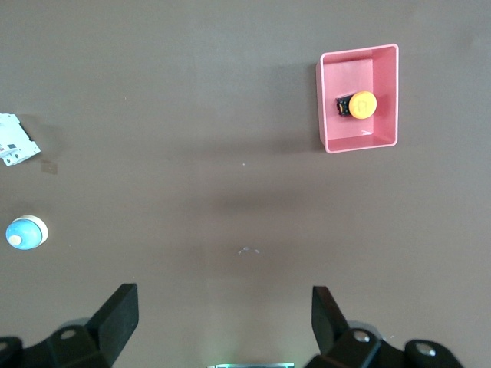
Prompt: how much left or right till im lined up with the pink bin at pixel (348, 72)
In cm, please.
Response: Probably 17.9 centimetres right.

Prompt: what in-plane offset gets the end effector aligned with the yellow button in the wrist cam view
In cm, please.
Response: 17.9 centimetres right and 14.8 centimetres up to line up with the yellow button.

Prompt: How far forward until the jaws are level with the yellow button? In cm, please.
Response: Approx. 27.3 centimetres.

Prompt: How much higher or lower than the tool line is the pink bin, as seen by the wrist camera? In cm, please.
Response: Go 20.6 centimetres up.

